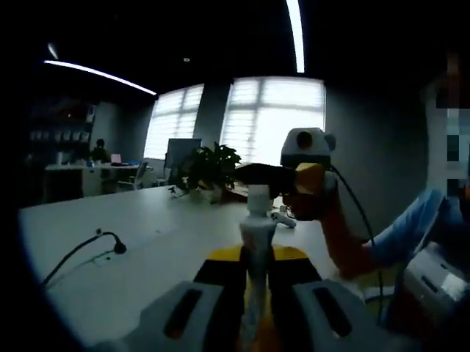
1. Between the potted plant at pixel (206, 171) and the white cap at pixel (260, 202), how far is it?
82.3 cm
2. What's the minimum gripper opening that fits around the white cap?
1.5 cm
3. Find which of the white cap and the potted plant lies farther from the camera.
the potted plant
